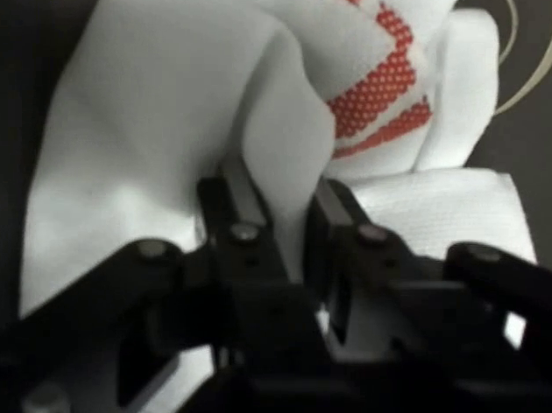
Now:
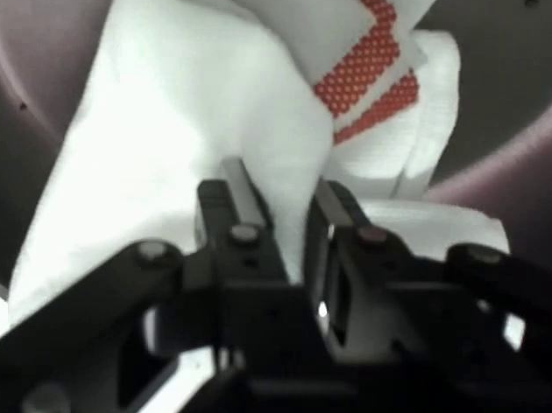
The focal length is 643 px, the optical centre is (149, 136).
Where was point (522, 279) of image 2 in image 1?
on the gripper
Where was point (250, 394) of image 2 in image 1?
on the gripper
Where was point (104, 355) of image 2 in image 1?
on the gripper
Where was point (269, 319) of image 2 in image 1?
on the gripper
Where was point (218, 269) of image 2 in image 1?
on the gripper
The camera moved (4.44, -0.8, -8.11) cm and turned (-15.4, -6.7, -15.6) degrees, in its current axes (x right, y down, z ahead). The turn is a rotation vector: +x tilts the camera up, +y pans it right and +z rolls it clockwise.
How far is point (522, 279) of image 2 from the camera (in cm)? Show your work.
In image 1: it moves with the camera, so can't triangulate
Estimated depth ≈ 11.6 cm
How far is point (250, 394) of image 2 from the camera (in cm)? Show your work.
In image 1: it moves with the camera, so can't triangulate
Estimated depth ≈ 8.5 cm
